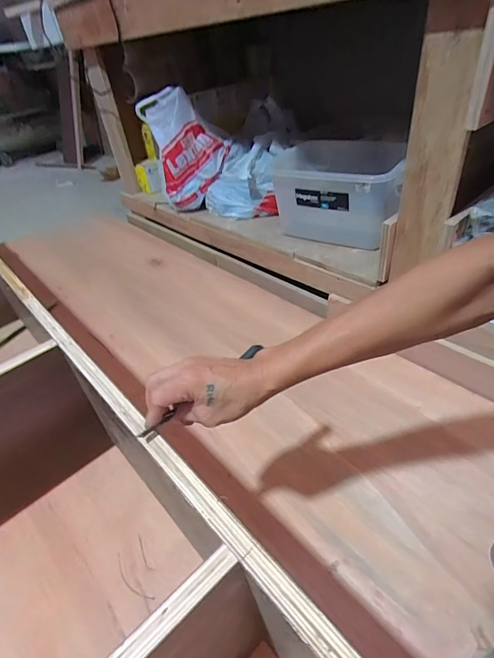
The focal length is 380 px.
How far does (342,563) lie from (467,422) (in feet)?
1.11

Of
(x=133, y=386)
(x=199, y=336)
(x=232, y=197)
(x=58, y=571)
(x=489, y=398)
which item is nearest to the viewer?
(x=58, y=571)

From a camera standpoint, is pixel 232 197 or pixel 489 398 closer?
pixel 489 398

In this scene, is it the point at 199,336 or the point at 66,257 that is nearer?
the point at 199,336

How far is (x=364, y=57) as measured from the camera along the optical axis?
0.93 m

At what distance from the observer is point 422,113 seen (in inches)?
23.00

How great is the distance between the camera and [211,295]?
3.520 ft

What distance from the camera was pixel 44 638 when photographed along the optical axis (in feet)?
1.66

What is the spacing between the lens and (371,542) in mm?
550

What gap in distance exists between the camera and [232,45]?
121.8 cm

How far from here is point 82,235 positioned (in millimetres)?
1530

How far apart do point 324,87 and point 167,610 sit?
1383mm

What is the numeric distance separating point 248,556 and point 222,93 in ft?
4.53

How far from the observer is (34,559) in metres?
0.58

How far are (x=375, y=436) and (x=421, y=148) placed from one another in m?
0.50

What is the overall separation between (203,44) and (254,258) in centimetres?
80.7

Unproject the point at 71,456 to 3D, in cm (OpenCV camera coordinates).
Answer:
(-30.9, 22.4, 66.2)

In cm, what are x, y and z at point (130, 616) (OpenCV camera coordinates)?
(-15.6, 38.5, 50.5)

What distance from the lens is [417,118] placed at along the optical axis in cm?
62.0

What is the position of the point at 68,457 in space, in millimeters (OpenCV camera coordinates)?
(-313, 226, 661)

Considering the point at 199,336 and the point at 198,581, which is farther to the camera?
the point at 199,336

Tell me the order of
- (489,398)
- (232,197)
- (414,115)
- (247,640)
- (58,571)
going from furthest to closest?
1. (232,197)
2. (489,398)
3. (414,115)
4. (58,571)
5. (247,640)

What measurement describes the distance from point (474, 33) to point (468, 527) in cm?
68.5
